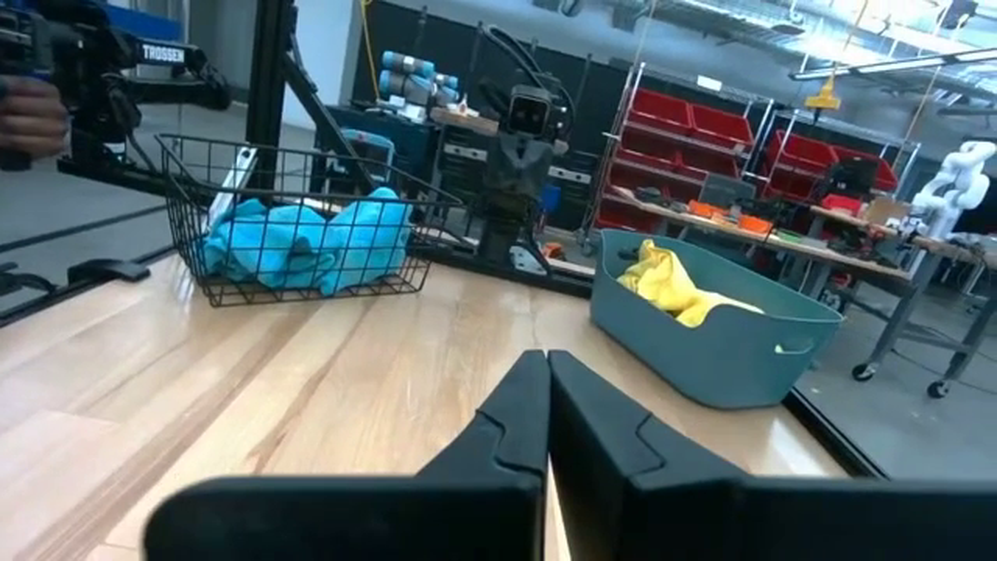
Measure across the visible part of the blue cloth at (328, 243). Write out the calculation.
Physical size ≈ 21.3 cm
Edge pixels: (205, 255), (408, 236)
Apparent size = sqrt((408 - 205)^2 + (255 - 236)^2) = 204 px
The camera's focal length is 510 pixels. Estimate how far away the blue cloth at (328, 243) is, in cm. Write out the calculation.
Distance = focal length * physical size / apparent size = 510 * 21.3 / 204 = 53.2 cm
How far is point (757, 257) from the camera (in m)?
3.805
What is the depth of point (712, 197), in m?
3.316
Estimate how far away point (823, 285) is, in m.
3.454
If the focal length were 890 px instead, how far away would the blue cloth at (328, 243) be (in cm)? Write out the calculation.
Distance = focal length * physical size / apparent size = 890 * 21.3 / 204 = 92.9 cm
